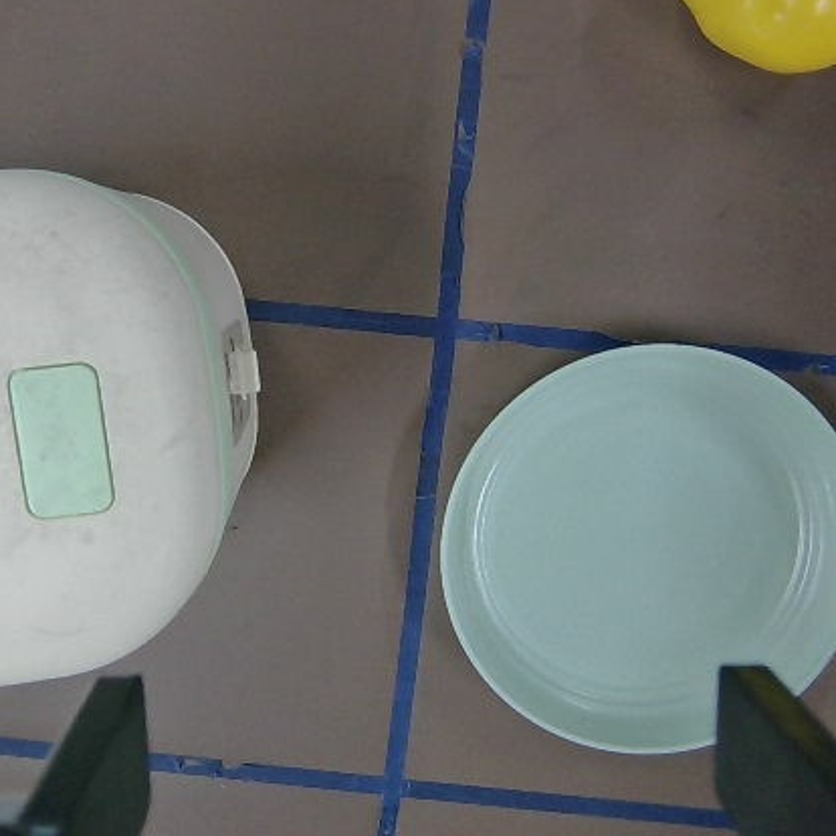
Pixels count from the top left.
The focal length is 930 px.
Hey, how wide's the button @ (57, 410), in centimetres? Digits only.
2.6

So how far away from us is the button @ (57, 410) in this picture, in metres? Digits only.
0.269

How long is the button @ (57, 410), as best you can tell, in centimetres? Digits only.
4.4

